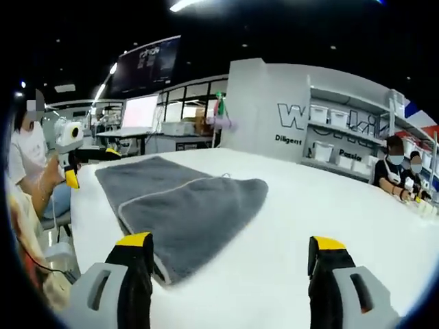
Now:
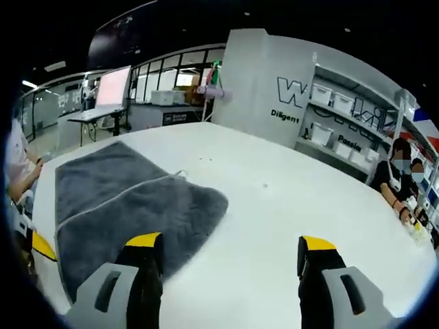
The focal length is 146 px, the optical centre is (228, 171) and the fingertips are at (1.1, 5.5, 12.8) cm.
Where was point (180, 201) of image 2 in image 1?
[229, 192]
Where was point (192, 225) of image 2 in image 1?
[240, 208]
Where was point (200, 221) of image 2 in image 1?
[247, 205]
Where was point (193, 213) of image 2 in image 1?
[241, 199]
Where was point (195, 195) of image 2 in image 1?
[242, 188]
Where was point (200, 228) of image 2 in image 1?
[245, 212]
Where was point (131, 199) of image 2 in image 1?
[186, 190]
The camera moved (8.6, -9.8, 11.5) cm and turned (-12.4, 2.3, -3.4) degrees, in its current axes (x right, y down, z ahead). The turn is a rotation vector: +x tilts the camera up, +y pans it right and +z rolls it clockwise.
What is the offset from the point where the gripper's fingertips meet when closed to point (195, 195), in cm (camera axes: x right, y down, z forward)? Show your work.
In image 1: (242, 188)
Lens distortion: small
With the camera's turn undone = (242, 188) rotated by (12.4, -2.3, 3.4) degrees = (236, 157)
Disparity in x = 236 - 195 = 41 px
Pixels from centre = 236 - 228 = 8 px
Depth = (focal length * move right - pixels from centre * move ahead) / disparity = (146 * 8.6 - 8 * 11.5) / 41 = (1255.6 - 92) / 41 = 1163.6 / 41 = 28.4 cm
Right of the camera ~ -6.6 cm
Down from the camera ~ 4.8 cm
Offset = (right, down, depth) - fingertips = (-6.6, 4.8, 28.4) - (1.1, 5.5, 12.8) = (-7.7, -0.7, 15.6) cm
Between the fingers? no
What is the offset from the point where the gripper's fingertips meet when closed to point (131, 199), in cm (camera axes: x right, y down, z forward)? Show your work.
In image 1: (186, 190)
Lens distortion: too large to triangulate
Depth by eye ~ 23.3 cm
Right of the camera ~ -18.8 cm
Down from the camera ~ 5.3 cm
Offset = (right, down, depth) - fingertips = (-18.8, 5.3, 23.3) - (1.1, 5.5, 12.8) = (-19.9, -0.2, 10.5) cm
Between the fingers? no
